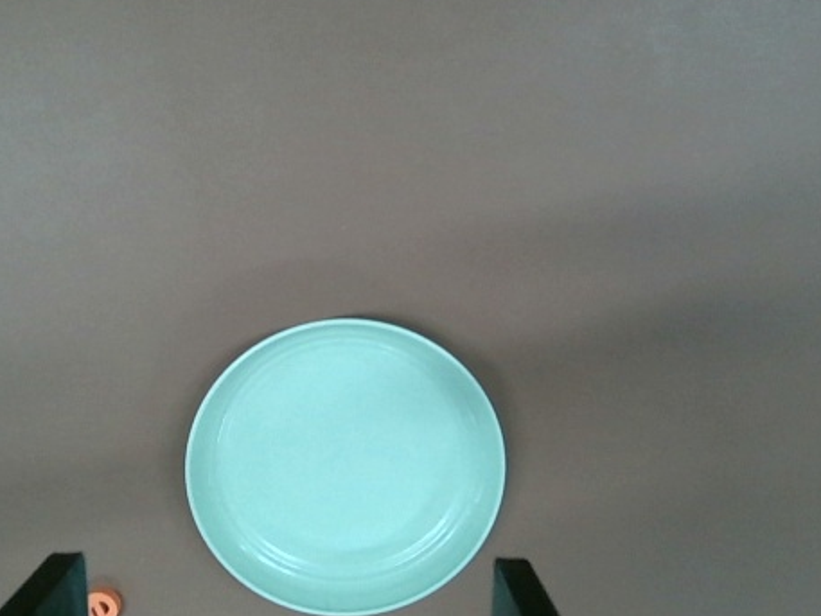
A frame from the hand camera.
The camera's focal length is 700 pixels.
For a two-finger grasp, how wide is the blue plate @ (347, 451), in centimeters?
around 19.6 cm
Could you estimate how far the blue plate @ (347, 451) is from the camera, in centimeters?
around 44.8 cm
